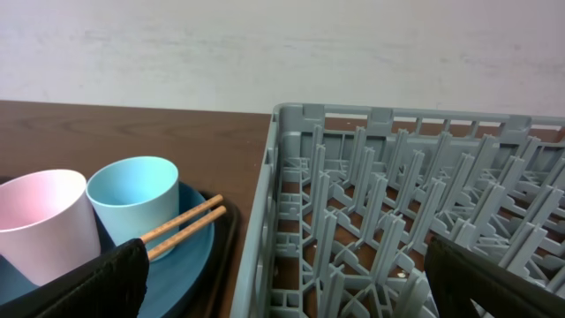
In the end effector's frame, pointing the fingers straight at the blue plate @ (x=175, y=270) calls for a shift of 10.2 centimetres left and 14.2 centimetres down.
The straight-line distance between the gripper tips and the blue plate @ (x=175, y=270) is 21.9 centimetres.
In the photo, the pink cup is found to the left of the gripper.
